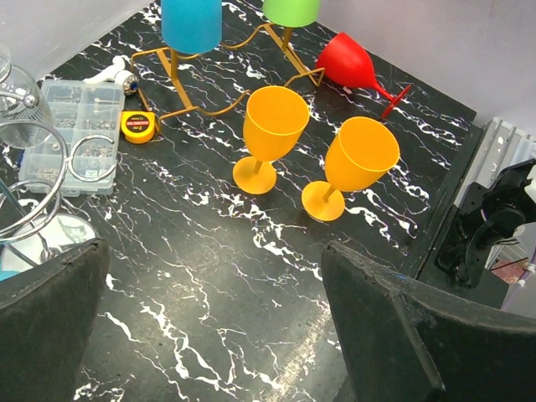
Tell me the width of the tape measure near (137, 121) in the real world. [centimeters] 6
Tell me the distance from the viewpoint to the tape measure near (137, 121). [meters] 0.62
